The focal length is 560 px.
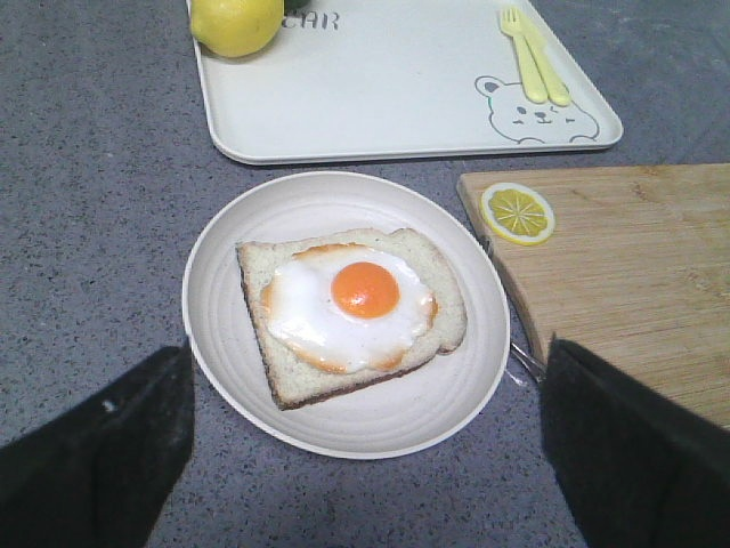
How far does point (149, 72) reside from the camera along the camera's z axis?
0.454 m

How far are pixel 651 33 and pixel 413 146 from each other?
1.367 ft

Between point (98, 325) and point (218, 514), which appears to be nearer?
point (218, 514)

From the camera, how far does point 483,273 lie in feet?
1.227

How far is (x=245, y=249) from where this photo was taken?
348 mm

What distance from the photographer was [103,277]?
336 mm

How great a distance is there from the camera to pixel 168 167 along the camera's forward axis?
398mm

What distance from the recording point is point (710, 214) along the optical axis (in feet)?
1.563

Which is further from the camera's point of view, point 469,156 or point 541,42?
point 541,42

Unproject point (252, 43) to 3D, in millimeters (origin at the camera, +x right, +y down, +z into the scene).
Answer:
(-94, -169, 464)

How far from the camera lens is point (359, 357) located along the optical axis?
31.7 cm

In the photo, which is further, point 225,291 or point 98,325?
point 225,291

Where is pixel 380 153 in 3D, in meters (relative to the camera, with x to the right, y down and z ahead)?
(0.011, -0.075, 0.441)

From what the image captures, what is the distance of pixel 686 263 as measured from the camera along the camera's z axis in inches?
17.15

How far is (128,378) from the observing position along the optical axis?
3.42 inches

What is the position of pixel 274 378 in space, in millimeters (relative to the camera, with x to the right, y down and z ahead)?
(-50, 71, 305)

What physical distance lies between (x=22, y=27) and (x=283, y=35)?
0.213m

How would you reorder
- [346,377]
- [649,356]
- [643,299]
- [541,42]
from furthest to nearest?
[541,42]
[643,299]
[649,356]
[346,377]

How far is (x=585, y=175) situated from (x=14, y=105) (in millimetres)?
443

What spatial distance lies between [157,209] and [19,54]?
0.622ft

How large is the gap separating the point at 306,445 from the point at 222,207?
180 millimetres

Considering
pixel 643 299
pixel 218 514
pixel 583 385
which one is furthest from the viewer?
pixel 643 299

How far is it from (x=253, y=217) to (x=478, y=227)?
6.48 inches
